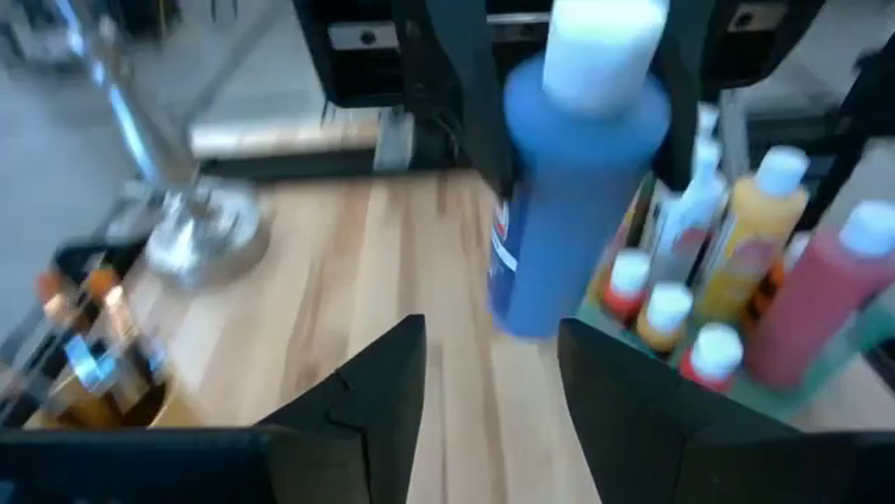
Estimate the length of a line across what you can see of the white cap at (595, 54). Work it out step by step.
Real size ≈ 2.6 cm
Edges: (547, 47), (651, 62)
Size in pixels = √((651 - 547)² + (62 - 47)²) = 105 px
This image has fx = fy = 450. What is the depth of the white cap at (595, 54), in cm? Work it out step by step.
Depth = focal length · real size / size in pixels = 450 · 2.6 / 105 = 11.1 cm
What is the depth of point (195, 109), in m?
2.751
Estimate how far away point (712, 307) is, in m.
0.408
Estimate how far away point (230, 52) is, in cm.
341.5
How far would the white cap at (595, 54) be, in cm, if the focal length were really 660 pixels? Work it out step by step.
Depth = focal length · real size / size in pixels = 660 · 2.6 / 105 = 16.3 cm
